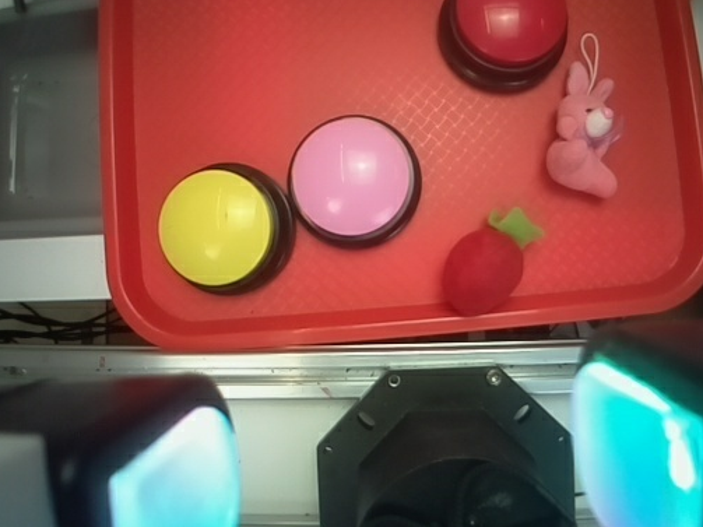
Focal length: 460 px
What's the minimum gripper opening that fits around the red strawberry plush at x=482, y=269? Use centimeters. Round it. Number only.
5

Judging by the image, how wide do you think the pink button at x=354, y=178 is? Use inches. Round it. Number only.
3

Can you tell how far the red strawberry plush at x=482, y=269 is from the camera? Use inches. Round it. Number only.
11

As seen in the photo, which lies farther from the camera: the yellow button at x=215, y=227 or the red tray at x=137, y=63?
red tray

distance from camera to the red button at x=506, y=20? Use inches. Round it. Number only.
11

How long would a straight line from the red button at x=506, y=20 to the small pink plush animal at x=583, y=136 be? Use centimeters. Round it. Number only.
9

